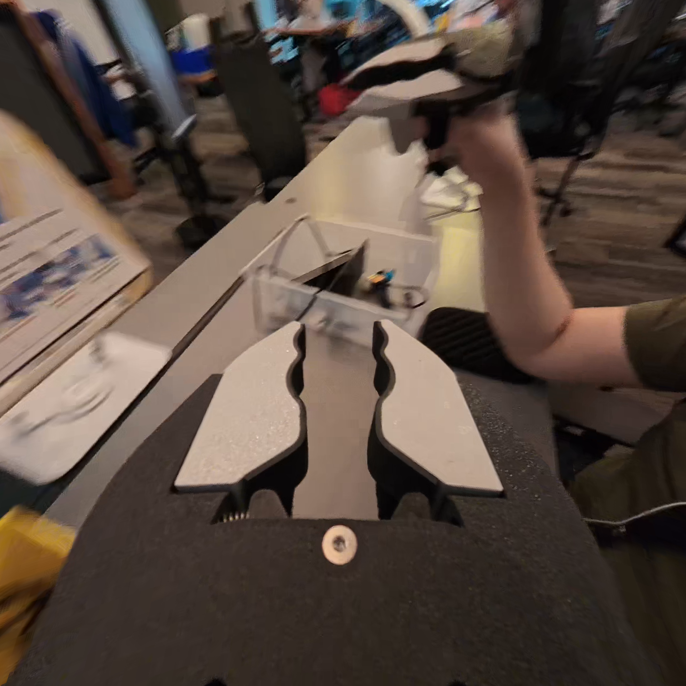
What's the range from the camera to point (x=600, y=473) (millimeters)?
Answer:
398mm
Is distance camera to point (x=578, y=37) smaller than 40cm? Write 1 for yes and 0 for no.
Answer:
1
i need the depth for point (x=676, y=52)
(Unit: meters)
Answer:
3.024m
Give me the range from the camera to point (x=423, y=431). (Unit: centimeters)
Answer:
7.5cm
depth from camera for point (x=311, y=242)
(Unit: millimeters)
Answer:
630mm
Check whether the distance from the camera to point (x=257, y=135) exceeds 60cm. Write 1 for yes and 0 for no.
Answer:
1
